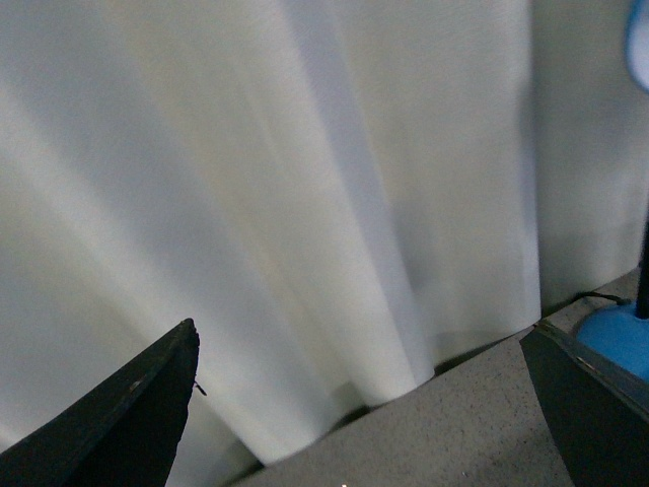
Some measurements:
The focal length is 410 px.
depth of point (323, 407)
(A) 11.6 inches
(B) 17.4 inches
B

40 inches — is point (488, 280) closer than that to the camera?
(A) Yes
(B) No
A

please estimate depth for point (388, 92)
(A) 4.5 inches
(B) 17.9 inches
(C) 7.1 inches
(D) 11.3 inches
D

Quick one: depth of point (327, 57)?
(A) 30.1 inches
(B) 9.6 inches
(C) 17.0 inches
B

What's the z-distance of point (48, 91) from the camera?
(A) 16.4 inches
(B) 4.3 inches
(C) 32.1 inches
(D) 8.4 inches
D

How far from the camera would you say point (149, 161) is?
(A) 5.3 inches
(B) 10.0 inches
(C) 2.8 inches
B

